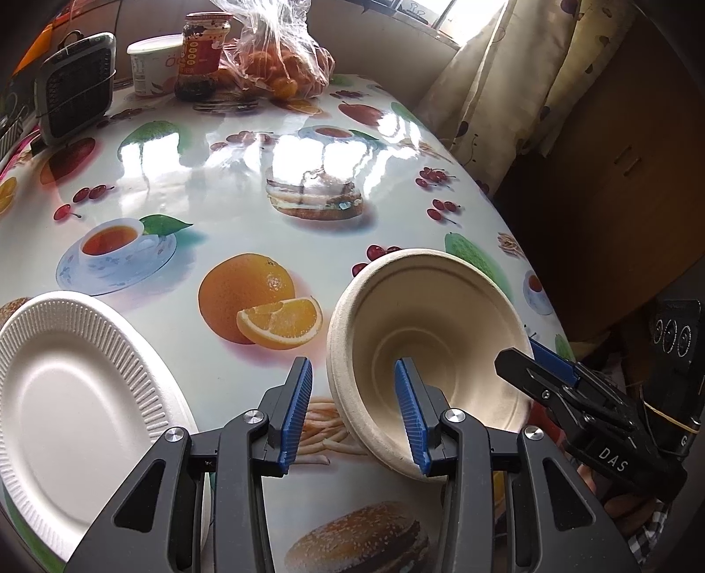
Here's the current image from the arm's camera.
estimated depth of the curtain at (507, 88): 0.371 metres
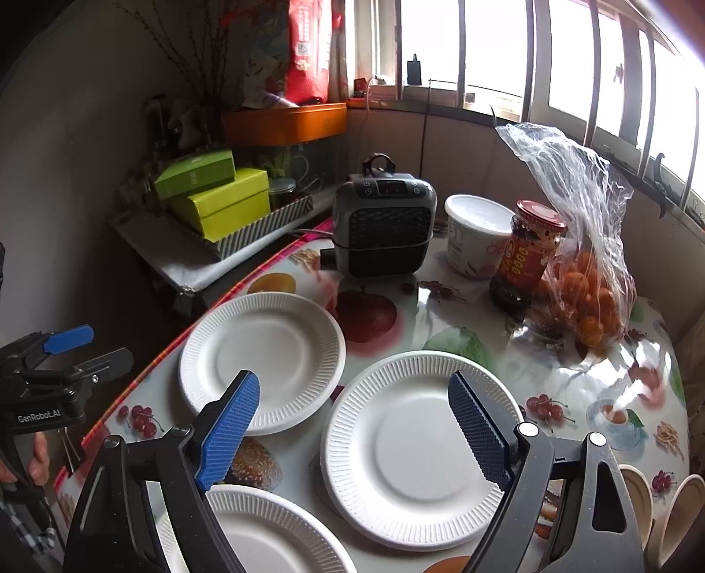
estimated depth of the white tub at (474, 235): 0.314 metres
